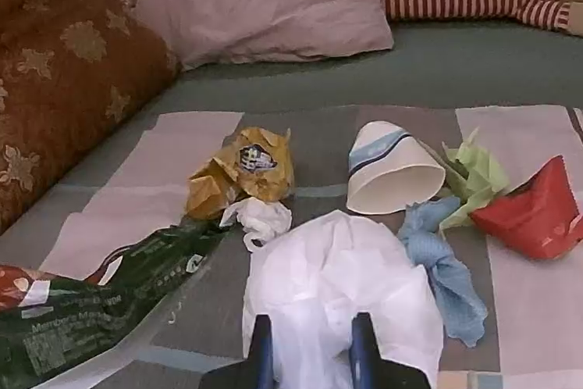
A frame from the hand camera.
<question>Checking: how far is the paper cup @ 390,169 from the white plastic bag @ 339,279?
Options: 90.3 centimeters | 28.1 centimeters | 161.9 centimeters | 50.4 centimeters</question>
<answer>28.1 centimeters</answer>
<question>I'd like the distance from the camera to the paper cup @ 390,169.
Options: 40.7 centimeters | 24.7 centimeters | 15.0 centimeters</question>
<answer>40.7 centimeters</answer>
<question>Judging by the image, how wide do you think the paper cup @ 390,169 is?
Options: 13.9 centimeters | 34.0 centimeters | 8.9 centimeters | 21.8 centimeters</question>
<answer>8.9 centimeters</answer>
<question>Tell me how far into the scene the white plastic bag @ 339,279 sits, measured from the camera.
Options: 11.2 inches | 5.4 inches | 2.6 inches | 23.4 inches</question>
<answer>5.4 inches</answer>
